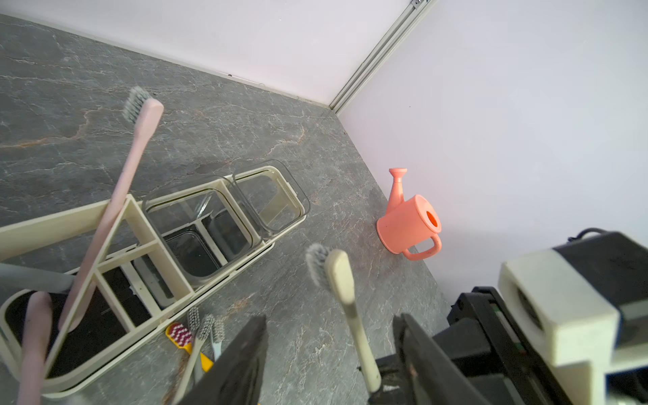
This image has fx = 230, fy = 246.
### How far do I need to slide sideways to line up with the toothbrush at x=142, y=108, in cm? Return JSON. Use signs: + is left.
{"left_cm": 10.6}

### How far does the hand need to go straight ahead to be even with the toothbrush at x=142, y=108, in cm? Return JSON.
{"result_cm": 7.7}

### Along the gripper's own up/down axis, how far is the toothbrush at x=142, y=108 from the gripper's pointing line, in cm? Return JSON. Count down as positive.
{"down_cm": -7.3}

